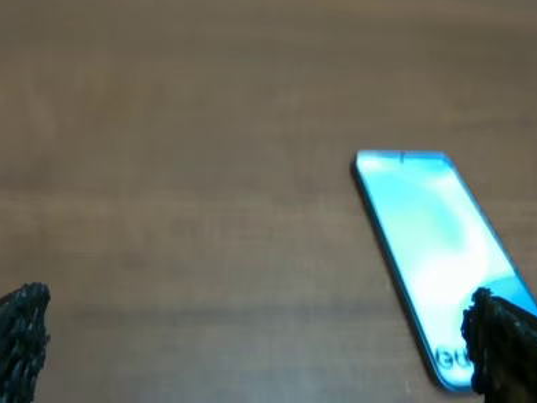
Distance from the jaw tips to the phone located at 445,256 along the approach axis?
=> About 13.7 cm
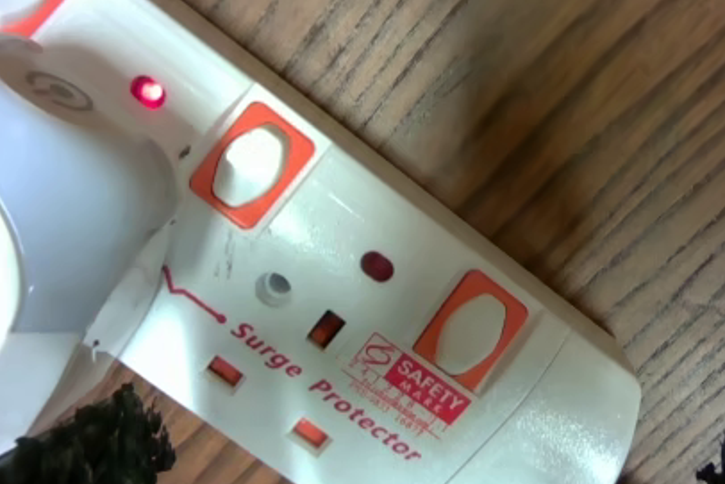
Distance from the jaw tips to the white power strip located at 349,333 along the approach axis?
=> About 2.5 cm
